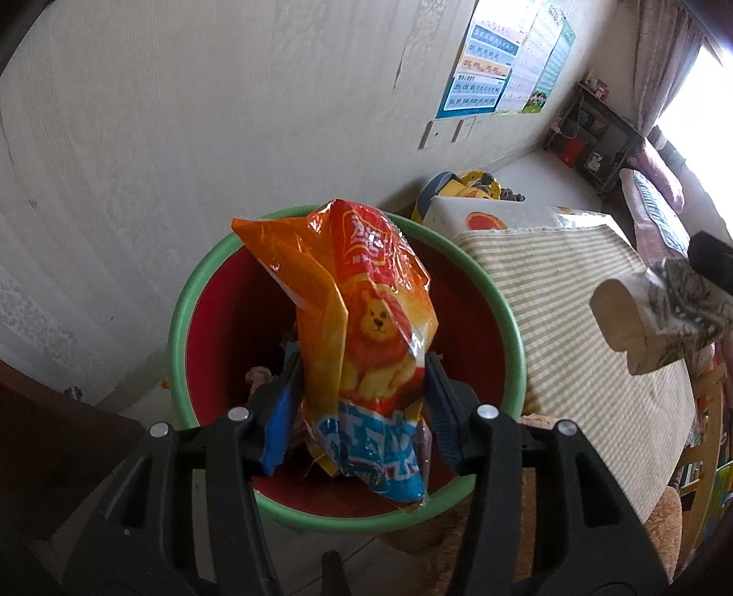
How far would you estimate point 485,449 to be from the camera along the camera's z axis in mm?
62

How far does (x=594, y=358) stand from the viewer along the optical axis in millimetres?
239

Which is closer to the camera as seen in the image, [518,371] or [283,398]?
[283,398]

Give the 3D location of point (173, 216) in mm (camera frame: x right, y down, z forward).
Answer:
(-271, -101, 325)

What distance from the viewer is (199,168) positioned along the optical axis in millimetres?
306

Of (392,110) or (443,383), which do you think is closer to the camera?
(443,383)

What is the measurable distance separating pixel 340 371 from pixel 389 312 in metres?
0.027

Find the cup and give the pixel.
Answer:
(642, 321)

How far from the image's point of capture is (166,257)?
1.187 ft

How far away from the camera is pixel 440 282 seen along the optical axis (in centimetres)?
24.2

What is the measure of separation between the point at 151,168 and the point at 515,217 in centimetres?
47.6

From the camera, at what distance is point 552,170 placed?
1617mm

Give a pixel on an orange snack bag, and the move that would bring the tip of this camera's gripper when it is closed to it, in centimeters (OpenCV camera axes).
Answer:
(367, 321), offset (0.1, -2.3, -3.0)

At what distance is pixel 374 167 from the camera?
605 mm

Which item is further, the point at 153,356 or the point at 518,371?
the point at 153,356

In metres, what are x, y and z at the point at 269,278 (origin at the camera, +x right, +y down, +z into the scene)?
(-0.089, -0.009, 0.255)

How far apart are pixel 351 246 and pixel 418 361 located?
52 millimetres

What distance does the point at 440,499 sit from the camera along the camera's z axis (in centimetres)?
11.7

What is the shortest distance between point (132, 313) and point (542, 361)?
59.0 centimetres
